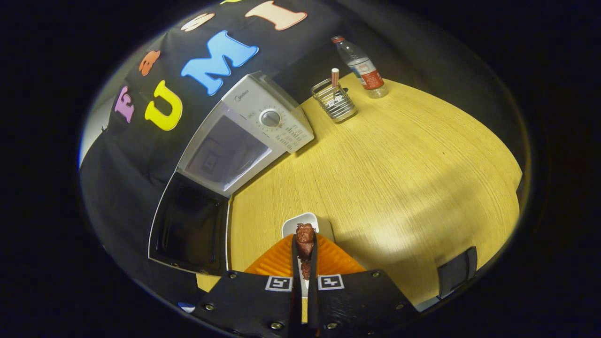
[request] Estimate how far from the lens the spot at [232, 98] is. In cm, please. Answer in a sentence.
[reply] Relative to the camera, the spot at [232, 98] sits at a depth of 25.1 centimeters.
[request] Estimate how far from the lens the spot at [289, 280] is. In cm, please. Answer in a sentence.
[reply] Relative to the camera, the spot at [289, 280] sits at a depth of 6.4 centimeters.
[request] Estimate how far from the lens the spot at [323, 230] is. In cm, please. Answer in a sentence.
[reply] Relative to the camera, the spot at [323, 230] sits at a depth of 20.0 centimeters.
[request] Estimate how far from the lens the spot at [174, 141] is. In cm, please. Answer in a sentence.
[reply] Relative to the camera, the spot at [174, 141] sits at a depth of 67.4 centimeters.
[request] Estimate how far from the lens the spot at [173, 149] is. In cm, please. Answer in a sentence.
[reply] Relative to the camera, the spot at [173, 149] sits at a depth of 71.0 centimeters.
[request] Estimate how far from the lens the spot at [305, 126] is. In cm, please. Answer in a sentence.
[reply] Relative to the camera, the spot at [305, 126] sits at a depth of 35.7 centimeters.
